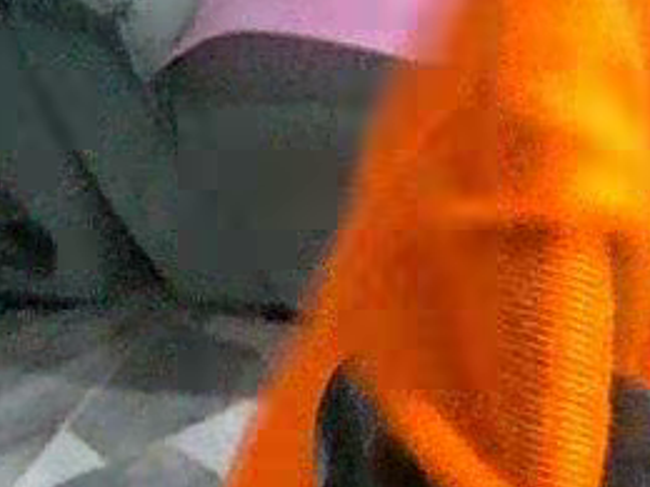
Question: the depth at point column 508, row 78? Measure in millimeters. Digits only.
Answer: 70

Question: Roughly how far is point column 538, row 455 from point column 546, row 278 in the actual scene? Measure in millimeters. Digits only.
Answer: 11

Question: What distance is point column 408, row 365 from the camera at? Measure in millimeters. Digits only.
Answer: 70

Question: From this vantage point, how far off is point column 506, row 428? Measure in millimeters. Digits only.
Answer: 64

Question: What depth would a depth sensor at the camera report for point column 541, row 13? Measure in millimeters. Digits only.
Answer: 73

